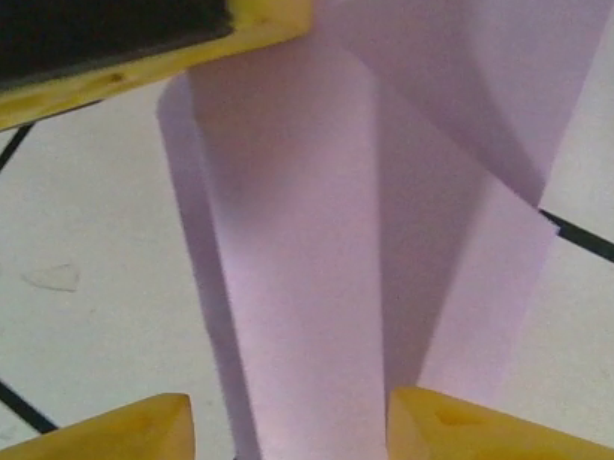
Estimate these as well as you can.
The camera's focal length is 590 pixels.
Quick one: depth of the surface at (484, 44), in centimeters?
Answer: 14.6
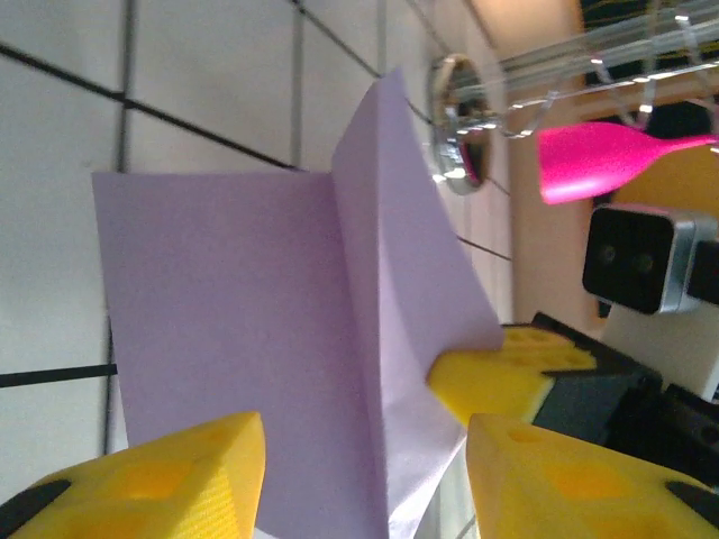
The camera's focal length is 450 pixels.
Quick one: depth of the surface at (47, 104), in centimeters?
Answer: 14.5
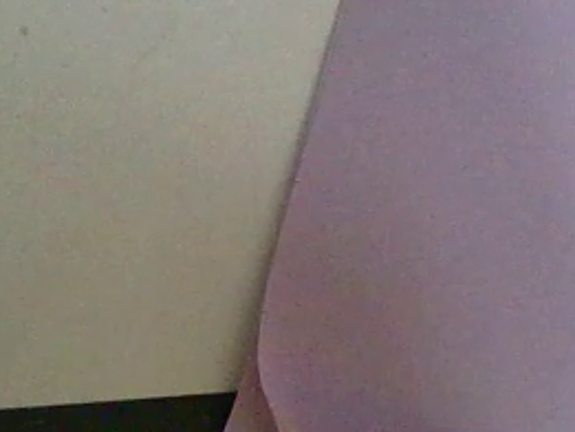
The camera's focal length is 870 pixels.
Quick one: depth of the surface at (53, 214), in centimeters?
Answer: 7.3
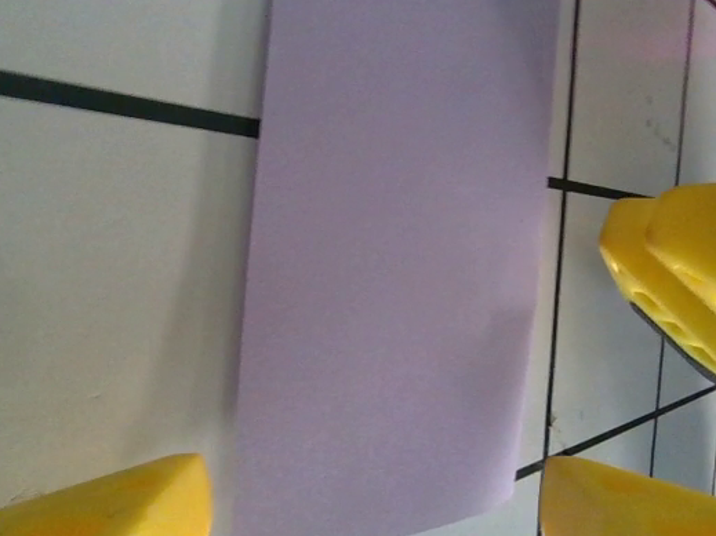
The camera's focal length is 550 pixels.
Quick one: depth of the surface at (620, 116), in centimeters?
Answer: 21.2
